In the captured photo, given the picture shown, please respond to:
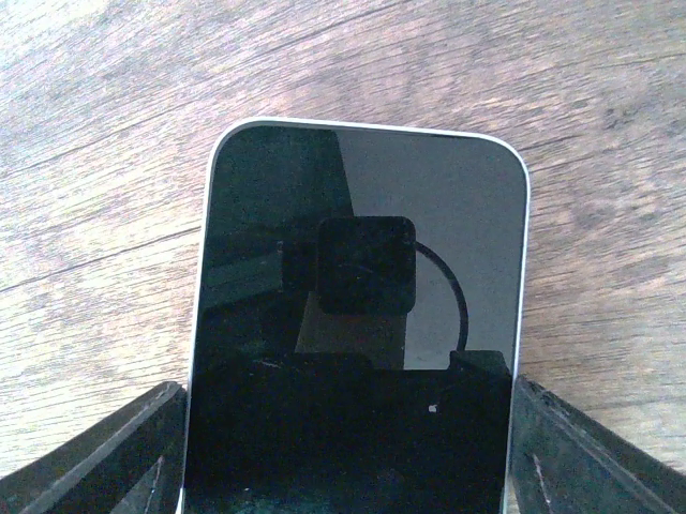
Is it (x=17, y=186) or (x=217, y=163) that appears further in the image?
(x=17, y=186)

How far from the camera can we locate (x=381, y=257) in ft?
0.30

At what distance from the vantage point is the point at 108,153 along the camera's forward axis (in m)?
0.14

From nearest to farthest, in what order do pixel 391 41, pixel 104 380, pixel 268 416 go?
pixel 268 416
pixel 391 41
pixel 104 380

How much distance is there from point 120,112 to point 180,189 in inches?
1.43

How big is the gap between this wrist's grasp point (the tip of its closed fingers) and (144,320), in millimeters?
74

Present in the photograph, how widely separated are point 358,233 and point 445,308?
0.03 meters

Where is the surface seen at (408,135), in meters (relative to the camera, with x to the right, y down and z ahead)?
(0.015, -0.027, 0.092)

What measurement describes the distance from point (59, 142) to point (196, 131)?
56mm

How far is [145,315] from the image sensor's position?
130mm

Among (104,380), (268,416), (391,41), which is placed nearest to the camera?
(268,416)

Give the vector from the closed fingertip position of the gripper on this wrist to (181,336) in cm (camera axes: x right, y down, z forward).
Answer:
(-5.0, -1.0, 3.1)

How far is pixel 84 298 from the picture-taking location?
0.14 metres

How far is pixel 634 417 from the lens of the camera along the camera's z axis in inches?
3.58

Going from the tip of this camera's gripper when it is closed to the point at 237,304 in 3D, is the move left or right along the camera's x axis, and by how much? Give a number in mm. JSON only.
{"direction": "left", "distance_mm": 24}

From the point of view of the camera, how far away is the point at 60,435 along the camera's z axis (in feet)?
0.45

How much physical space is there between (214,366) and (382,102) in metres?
0.08

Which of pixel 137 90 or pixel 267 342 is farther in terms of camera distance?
pixel 137 90

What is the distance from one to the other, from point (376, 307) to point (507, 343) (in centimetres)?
2.9

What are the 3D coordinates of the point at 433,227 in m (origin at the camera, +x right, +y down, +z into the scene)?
(0.020, -0.006, 0.092)

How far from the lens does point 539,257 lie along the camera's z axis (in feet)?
0.32

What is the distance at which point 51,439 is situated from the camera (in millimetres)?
138

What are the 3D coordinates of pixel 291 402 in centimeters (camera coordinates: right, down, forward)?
(-1.1, 3.1, 8.9)

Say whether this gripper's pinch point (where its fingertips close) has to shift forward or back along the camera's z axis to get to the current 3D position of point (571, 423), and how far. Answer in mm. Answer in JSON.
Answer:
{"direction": "back", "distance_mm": 24}

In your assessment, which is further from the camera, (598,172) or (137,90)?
(137,90)

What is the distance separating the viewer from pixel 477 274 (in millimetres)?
91
